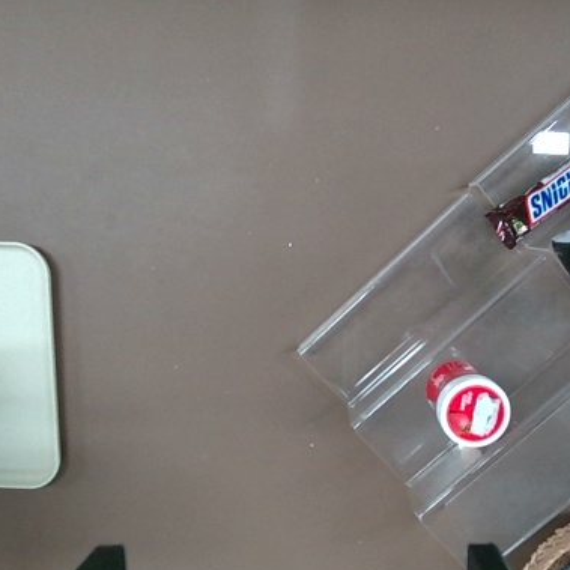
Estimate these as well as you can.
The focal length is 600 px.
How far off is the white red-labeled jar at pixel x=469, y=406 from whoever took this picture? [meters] 0.41 m
